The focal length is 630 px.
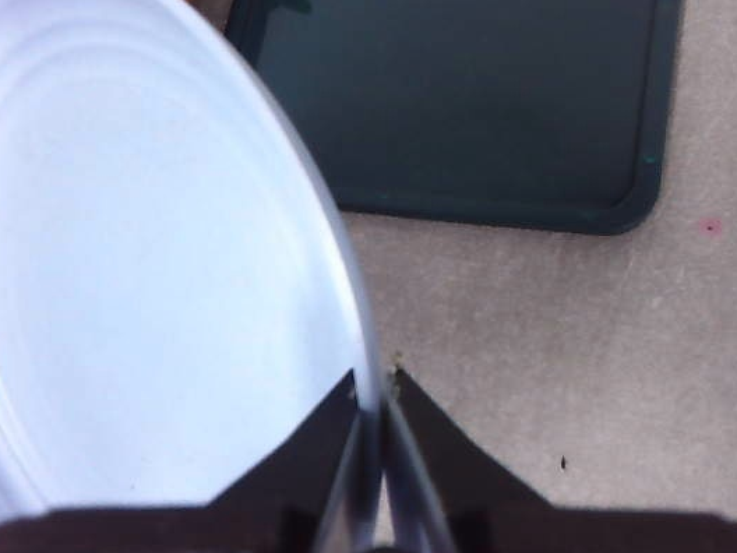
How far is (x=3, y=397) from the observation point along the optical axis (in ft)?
0.705

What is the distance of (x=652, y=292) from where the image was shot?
12.02 inches

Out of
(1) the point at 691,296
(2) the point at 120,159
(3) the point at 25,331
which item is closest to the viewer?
(2) the point at 120,159

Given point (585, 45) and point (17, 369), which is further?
point (585, 45)

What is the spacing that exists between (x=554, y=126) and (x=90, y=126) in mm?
243

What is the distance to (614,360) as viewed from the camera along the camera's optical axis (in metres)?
0.303

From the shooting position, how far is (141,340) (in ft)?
0.596

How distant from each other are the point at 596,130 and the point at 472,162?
2.58 inches

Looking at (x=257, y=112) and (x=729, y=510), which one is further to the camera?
(x=729, y=510)

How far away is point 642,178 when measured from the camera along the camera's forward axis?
0.312 metres

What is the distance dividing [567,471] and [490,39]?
0.234 metres

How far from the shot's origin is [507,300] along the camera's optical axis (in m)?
0.324

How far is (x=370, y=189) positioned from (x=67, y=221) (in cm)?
19.6

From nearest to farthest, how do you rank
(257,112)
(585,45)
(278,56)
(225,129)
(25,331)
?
1. (257,112)
2. (225,129)
3. (25,331)
4. (585,45)
5. (278,56)

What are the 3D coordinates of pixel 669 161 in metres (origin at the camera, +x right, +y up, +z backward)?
(0.152, 0.058, -0.316)

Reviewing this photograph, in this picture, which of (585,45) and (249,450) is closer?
(249,450)

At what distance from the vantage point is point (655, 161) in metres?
0.311

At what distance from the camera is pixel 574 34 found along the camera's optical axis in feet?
1.121

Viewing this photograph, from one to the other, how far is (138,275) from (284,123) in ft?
0.286

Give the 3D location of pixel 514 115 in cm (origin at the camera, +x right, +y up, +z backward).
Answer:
(7.9, 8.8, -34.1)

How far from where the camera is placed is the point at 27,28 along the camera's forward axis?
16.2 cm

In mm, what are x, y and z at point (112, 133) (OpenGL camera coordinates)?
(-66, 37, -164)

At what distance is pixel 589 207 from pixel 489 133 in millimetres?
68
